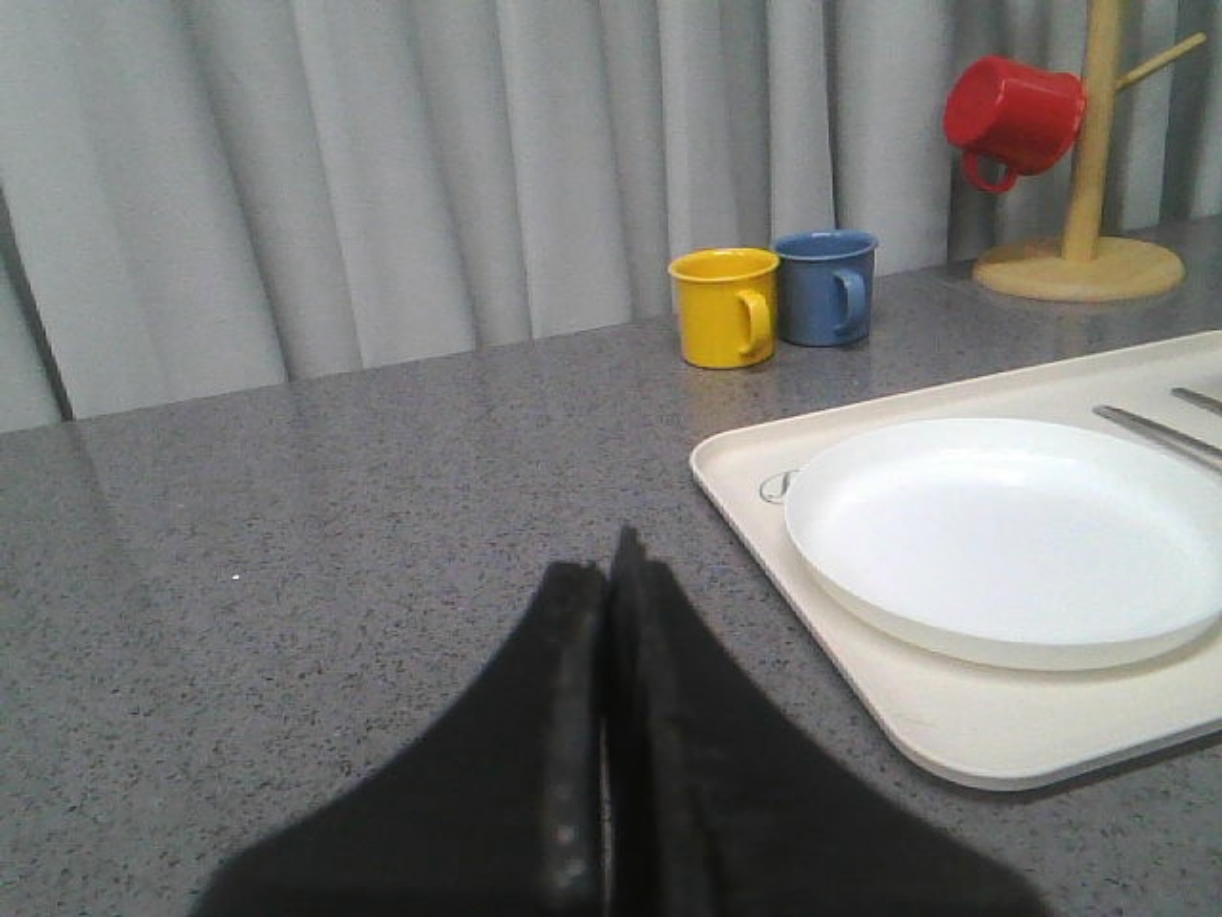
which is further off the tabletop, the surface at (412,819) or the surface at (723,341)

the surface at (412,819)

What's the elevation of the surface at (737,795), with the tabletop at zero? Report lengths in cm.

19.3 centimeters

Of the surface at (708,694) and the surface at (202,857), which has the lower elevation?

the surface at (202,857)

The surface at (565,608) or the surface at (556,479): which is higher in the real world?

the surface at (565,608)

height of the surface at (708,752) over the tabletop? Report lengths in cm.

19.1 centimeters

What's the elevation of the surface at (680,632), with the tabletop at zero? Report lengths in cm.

18.6 centimeters

